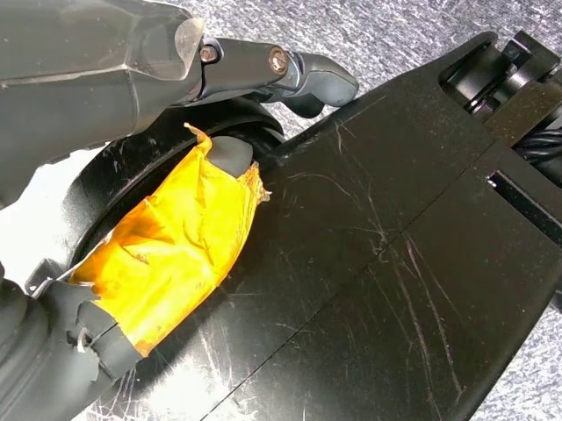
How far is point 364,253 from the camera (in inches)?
4.06

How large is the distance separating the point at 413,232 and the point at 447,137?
0.04 metres

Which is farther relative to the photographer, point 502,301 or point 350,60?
point 350,60

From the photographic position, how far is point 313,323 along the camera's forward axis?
0.10m

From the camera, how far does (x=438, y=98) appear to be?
0.13 metres

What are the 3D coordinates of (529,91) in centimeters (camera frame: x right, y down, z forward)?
(8.3, -4.0, 13.3)

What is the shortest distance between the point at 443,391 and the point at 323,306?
0.03m

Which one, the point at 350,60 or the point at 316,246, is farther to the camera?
the point at 350,60

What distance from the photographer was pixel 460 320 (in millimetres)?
99

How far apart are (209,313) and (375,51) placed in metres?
0.37

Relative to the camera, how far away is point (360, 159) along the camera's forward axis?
0.12 metres

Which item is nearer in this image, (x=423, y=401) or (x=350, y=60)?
(x=423, y=401)

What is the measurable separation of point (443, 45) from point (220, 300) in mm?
358

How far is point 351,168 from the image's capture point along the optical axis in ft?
0.37

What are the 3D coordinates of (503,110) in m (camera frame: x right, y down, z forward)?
(0.076, -0.034, 0.134)

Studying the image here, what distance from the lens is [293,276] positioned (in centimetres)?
9.9

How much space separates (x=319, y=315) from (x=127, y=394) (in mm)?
51

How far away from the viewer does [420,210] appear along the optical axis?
111mm

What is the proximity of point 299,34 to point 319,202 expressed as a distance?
0.38 metres

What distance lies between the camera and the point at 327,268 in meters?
0.10

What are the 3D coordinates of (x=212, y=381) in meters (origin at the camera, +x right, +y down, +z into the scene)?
(-0.016, 0.041, 0.089)
